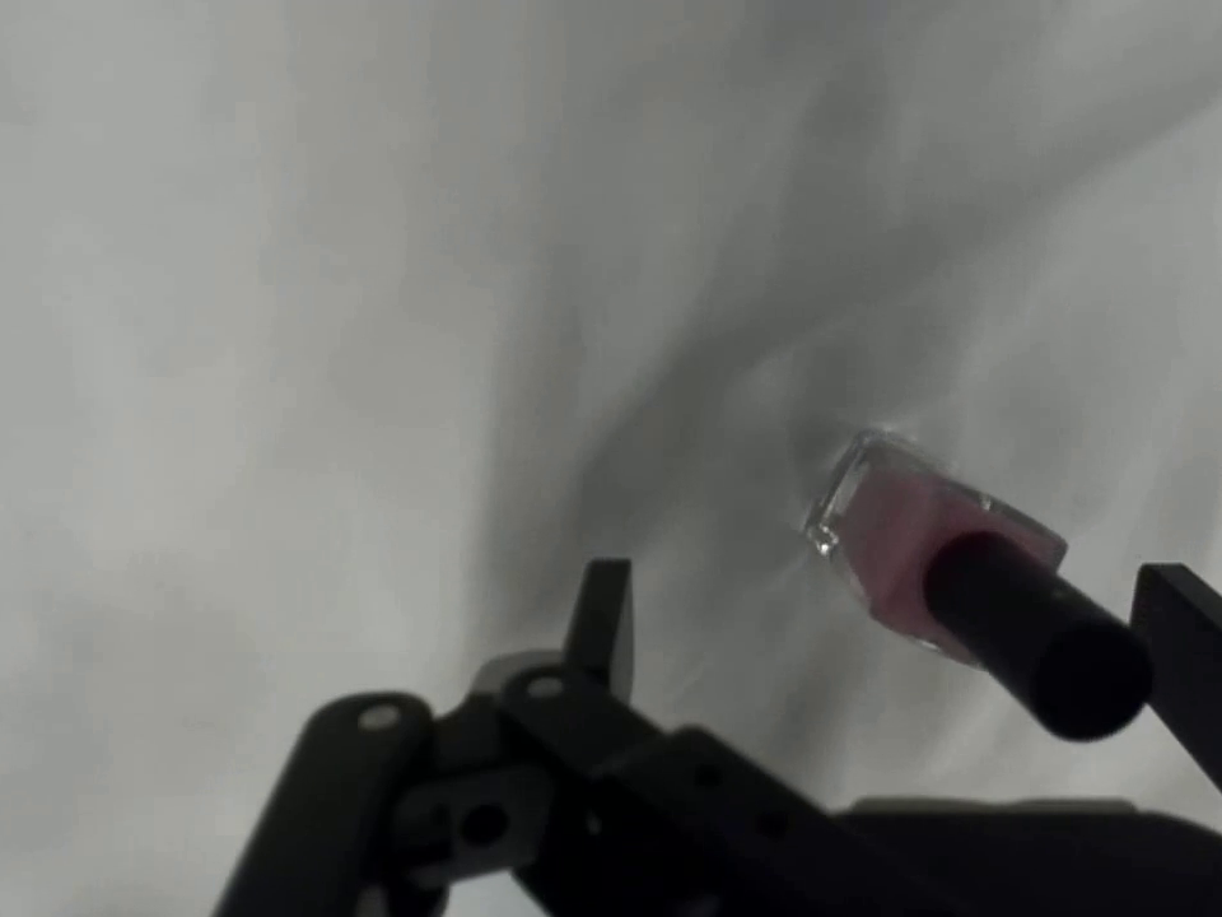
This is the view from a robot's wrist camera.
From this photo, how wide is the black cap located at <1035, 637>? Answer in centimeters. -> 1.7 cm
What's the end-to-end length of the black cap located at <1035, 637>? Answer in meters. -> Looks like 0.038 m.
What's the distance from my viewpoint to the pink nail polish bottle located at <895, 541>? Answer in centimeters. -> It's roughly 15.7 cm from the lens.
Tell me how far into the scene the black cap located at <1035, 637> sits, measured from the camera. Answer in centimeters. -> I'd estimate 12.4 cm.
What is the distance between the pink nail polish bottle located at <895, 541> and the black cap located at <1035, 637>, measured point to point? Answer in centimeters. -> My estimate is 3.7 cm.
